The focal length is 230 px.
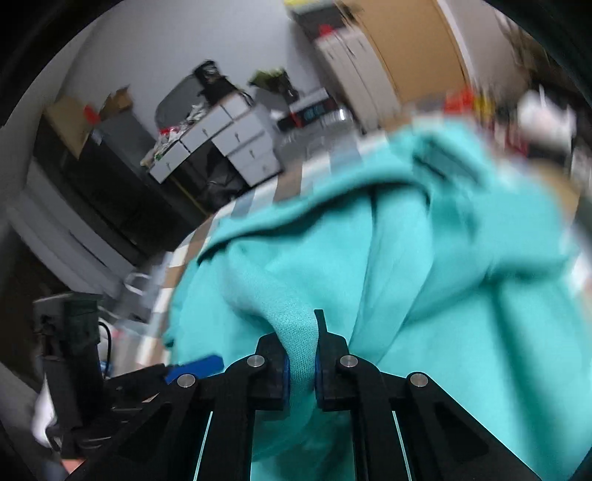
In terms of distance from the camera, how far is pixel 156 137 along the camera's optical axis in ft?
5.194

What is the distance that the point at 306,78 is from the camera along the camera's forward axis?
4.290 ft

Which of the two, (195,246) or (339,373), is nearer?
(339,373)

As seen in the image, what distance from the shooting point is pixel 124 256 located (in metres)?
2.147

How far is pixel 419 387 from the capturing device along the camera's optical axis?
6.1 centimetres

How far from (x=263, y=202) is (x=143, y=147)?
1.792m

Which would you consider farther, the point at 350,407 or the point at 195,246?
the point at 195,246

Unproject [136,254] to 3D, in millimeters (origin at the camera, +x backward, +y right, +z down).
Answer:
(-2143, -1886, -32)

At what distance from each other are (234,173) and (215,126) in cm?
42.9

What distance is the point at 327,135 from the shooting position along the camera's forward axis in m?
1.037

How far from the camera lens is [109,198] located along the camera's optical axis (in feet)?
5.117

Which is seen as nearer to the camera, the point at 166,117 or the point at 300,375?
the point at 300,375

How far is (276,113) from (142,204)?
1.364 meters

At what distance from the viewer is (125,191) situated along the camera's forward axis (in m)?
1.499

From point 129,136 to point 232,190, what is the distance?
3.580ft

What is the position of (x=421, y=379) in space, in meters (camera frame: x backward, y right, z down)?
(-0.064, 0.043, 0.044)

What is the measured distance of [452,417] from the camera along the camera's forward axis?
4.6 cm
